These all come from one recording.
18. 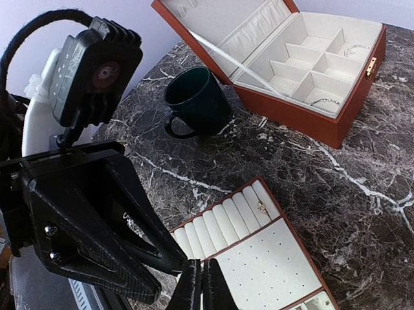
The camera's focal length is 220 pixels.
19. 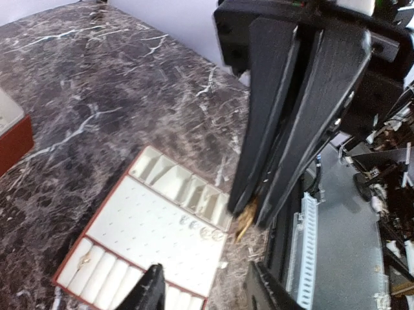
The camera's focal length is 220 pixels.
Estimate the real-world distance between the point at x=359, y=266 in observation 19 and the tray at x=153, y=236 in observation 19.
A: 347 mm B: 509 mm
B
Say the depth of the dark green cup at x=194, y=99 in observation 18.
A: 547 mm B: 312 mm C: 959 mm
B
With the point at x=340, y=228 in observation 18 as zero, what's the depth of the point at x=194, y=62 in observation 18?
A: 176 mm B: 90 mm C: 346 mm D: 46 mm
C
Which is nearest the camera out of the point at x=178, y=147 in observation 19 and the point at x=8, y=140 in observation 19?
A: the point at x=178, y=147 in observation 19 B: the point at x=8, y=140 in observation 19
B
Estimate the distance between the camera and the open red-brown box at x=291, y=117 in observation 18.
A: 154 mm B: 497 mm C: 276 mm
C
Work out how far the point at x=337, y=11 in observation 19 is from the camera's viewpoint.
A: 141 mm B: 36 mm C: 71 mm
C
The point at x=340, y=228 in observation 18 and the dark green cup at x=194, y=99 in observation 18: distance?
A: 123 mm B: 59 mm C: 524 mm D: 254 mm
D
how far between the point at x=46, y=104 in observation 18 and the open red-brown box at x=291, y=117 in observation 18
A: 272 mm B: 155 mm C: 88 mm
A
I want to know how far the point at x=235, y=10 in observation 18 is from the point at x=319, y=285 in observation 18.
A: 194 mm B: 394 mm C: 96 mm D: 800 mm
B
